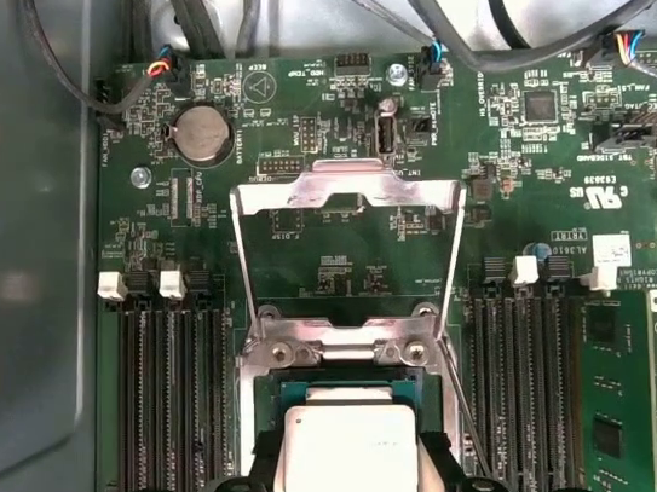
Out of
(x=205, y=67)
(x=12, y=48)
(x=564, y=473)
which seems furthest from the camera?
(x=205, y=67)

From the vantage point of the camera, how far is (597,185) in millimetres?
173

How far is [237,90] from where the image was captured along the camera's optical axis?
0.588 feet

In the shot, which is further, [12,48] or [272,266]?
[272,266]

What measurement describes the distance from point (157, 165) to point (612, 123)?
160 mm

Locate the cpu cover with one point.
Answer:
(350, 191)

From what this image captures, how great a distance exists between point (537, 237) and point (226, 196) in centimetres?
11.2

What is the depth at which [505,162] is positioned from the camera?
17.4cm

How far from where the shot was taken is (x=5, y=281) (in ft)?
0.424

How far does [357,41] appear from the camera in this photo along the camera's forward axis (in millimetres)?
194

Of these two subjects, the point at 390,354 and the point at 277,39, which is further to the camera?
the point at 277,39

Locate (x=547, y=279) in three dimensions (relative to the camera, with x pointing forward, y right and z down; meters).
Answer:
(0.158, 0.072, 0.011)

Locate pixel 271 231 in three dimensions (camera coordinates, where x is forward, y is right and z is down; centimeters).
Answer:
(17.3, -2.0, -0.5)

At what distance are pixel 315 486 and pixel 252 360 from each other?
4.6cm

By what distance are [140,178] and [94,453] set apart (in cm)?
10.1

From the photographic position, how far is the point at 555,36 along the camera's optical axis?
0.629 feet

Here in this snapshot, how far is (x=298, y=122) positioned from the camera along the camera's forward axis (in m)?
0.177

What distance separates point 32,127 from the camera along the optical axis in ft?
0.470
